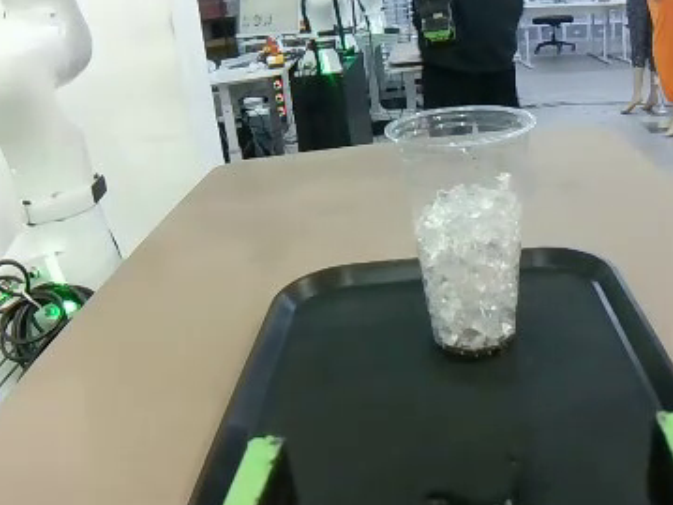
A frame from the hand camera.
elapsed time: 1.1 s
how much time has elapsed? 1.1 s
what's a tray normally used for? It's used for carrying or holding items such as food and drinks.
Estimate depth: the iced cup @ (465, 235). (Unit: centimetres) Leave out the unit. 39
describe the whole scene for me A clear plastic cup filled with clear, ice-like pieces stands on a black tray on a brown tabletop. A white robot arm and some cables are on the left. Behind the table are people, desks and equipment in a bright workspace.
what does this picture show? A clear cup of ice-like pieces on a black tray on a table, with a white robot arm to the left and people in the background.
